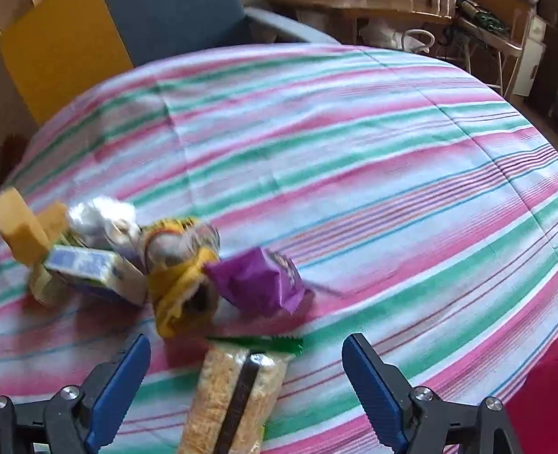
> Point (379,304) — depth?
174mm
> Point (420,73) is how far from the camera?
361mm
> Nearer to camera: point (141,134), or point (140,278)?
point (140,278)
